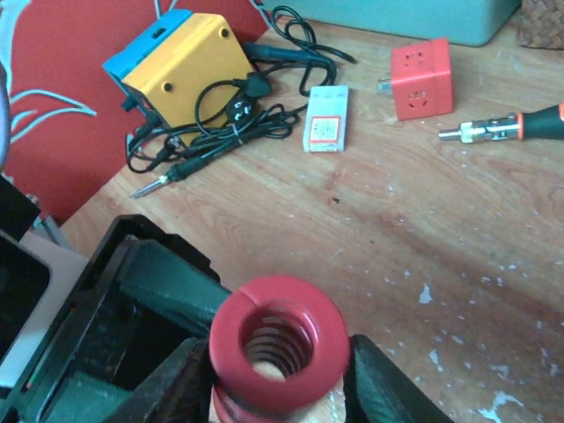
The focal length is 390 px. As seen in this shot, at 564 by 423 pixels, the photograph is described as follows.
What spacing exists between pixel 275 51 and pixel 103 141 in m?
0.312

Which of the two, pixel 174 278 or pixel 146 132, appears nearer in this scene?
pixel 174 278

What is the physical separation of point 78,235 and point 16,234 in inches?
19.51

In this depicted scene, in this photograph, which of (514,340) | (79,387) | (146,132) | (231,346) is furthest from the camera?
(146,132)

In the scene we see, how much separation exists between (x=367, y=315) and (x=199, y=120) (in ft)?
1.084

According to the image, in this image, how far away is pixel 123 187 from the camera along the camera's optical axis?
0.584 m

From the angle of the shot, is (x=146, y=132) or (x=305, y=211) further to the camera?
(x=146, y=132)

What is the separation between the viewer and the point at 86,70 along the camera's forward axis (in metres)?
0.574

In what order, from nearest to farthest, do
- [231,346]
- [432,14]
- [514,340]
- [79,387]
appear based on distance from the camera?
[231,346] → [79,387] → [514,340] → [432,14]

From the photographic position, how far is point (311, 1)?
1.944 ft

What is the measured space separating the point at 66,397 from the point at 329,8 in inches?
23.49

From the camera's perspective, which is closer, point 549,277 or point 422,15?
point 549,277

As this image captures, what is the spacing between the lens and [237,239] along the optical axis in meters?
0.446

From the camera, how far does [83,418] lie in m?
0.113

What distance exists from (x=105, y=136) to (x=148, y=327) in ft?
1.835

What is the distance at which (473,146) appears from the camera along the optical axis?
0.400m

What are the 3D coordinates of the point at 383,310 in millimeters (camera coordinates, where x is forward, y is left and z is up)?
(341, -89, -86)

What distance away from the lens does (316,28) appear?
62.5 cm

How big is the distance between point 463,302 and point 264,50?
16.95 inches

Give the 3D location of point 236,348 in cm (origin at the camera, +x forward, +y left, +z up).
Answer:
(8.0, 0.9, -2.8)

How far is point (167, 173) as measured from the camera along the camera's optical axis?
1.742ft

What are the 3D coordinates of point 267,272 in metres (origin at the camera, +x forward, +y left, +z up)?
(0.408, 0.015, -0.063)

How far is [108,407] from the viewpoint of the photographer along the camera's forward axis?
114 millimetres
